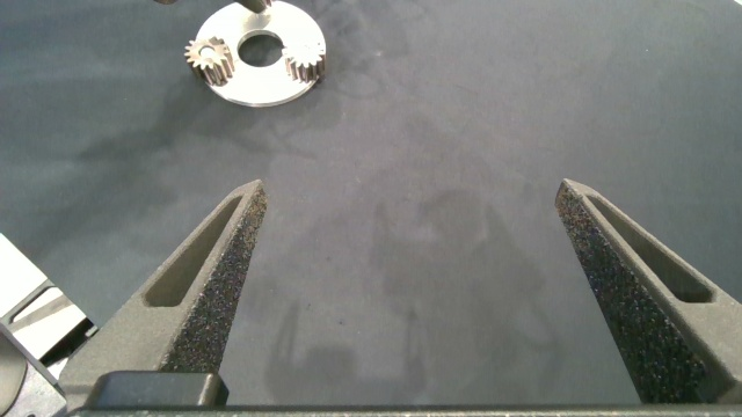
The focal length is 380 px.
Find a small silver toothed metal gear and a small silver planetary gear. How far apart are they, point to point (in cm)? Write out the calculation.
Small silver toothed metal gear: pixel (210, 61), depth: about 37.3 cm
Small silver planetary gear: pixel (253, 86), depth: about 39.1 cm
Gap across the image: about 4.2 cm
Depth gap = 39.1 - 37.3 = 1.8 cm
Straight-line distance = sqrt(gap across the image^2 + depth gap^2) = sqrt(4.2^2 + 1.8^2) = 4.6 cm
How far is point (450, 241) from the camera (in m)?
0.361
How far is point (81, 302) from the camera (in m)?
0.316
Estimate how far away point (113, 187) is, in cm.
35.0
